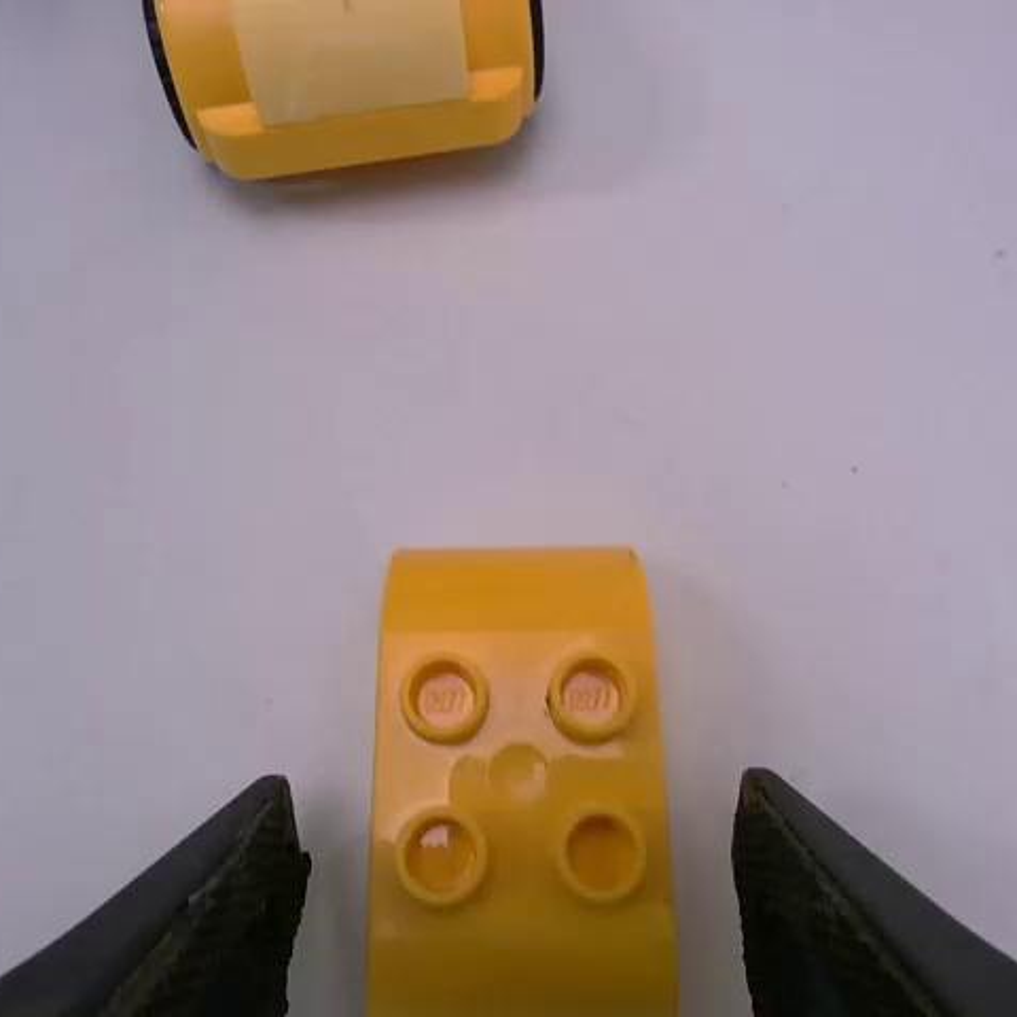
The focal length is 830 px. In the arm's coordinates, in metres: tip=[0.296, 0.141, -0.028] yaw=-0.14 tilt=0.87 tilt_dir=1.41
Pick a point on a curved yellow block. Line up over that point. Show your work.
Curved yellow block: pixel (522, 772)
Going straight down, the gripper lands at: (519, 822)
Error right in the picture ≈ -0.001 m
Error up in the picture ≈ 0.004 m
Picture right, in the arm's axes = (cos(yaw), sin(yaw)) = (cos(-0.14), sin(-0.14)) = (0.990, -0.140)
Picture up, in the arm's axes = (-sin(yaw), cos(yaw)) = (0.140, 0.990)
Move = error right × picture right + error up × picture up = -0.001 × (0.990, -0.140) + 0.004 × (0.140, 0.990) = (0.000, 0.004) m
Goal = tip + move = (0.296, 0.141) + (0.000, 0.004) = (0.296, 0.145) m
Length of the move = √(0.000² + 0.004²) = 0.004 m
Lined up before moving (within 0.02 m)? 0.004 < 0.02, so yes
